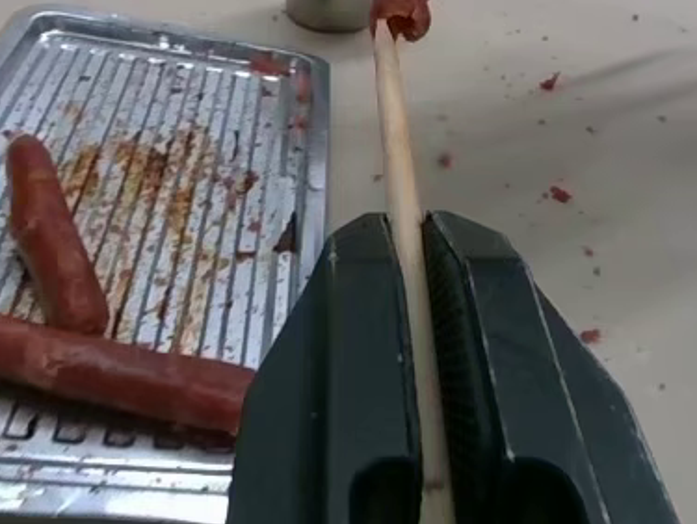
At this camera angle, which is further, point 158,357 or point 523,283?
point 158,357

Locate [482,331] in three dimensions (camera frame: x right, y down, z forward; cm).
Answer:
(1.3, 0.7, 7.0)

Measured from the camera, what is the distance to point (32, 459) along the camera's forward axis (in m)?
0.189

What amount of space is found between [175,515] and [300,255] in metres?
0.098

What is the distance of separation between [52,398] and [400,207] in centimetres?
14.1

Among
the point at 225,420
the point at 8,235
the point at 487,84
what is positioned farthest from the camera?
the point at 487,84

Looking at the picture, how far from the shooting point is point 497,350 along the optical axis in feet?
0.224

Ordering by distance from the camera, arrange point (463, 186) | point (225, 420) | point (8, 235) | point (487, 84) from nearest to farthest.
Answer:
point (225, 420) → point (8, 235) → point (463, 186) → point (487, 84)

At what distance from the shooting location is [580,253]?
0.278m

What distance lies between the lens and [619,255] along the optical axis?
28.0 cm

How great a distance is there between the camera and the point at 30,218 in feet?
0.757

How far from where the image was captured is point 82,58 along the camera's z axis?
320mm

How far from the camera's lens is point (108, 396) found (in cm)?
19.3

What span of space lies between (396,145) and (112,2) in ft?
1.018

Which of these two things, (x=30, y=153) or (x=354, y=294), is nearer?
(x=354, y=294)

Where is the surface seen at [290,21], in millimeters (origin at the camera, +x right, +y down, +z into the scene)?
(-32, -132, 387)

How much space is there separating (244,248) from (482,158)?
0.118 m

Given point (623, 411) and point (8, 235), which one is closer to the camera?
point (623, 411)

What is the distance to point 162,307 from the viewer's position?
22.9 centimetres

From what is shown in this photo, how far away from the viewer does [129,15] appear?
36.9cm

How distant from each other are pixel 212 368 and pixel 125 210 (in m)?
0.087

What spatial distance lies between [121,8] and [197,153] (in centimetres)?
14.3

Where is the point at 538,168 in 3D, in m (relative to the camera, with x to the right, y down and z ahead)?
(0.082, -0.041, 0.313)
